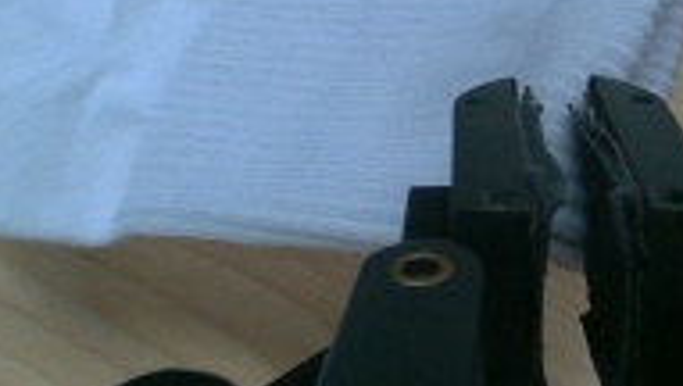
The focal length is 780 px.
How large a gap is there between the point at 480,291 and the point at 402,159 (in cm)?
6.8

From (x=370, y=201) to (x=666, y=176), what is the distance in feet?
0.208

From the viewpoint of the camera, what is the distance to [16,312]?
8.37 inches

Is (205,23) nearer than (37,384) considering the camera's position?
Yes

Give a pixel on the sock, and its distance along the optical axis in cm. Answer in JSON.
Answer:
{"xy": [266, 62], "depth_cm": 16.6}

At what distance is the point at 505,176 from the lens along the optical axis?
81 millimetres

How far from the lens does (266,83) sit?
6.44 inches

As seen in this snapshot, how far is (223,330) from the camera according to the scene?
0.194 metres

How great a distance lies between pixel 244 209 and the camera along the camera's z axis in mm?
143

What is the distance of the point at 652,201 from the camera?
0.236ft

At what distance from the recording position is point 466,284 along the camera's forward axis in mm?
70

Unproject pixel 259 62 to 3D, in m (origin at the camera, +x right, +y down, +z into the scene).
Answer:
(-0.017, -0.028, 0.167)

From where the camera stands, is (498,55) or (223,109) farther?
(223,109)

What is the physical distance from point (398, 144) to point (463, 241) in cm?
6.1

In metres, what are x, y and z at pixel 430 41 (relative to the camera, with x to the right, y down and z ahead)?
(0.017, -0.029, 0.149)

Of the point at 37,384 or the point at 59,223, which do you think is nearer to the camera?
the point at 59,223

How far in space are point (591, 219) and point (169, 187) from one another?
0.301 ft

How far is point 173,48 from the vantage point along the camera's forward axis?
177 millimetres
